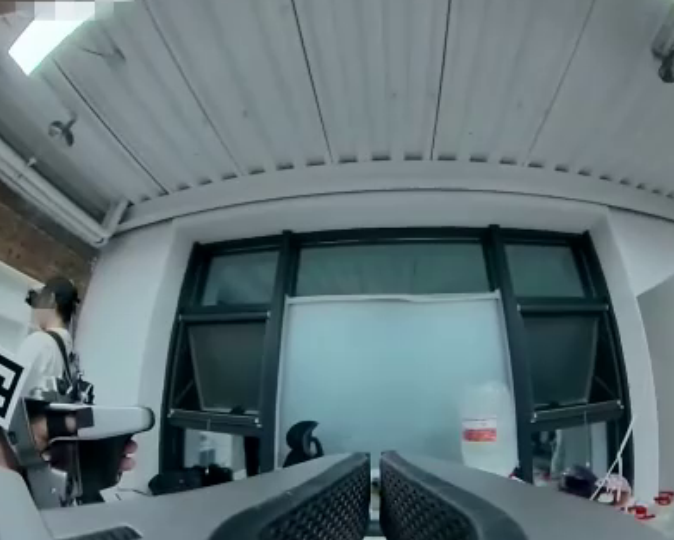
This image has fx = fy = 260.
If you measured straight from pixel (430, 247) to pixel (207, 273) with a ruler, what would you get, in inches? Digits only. 81.4
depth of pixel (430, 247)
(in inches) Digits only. 84.2
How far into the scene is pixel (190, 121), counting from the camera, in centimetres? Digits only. 168.6
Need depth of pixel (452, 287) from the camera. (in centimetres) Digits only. 194.1
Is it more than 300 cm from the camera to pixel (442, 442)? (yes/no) No.
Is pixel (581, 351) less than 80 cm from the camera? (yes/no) No.
